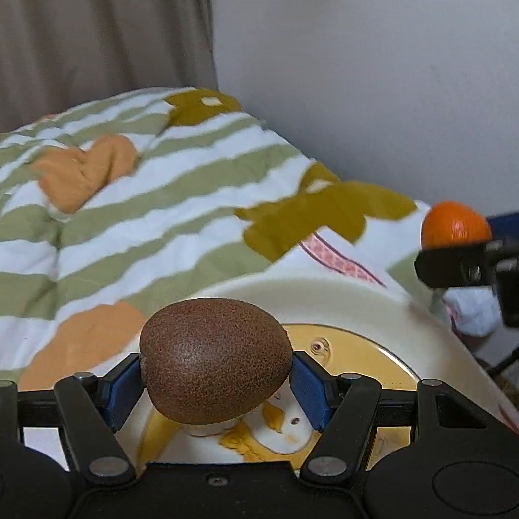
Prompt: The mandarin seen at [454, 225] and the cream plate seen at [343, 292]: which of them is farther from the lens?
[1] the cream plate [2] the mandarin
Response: [1]

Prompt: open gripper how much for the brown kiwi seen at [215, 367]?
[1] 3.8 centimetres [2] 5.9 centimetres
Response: [2]

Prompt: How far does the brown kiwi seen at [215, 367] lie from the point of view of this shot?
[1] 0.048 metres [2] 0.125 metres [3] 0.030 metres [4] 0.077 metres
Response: [2]

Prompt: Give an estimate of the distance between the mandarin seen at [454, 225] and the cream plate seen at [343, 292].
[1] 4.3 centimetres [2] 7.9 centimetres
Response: [2]

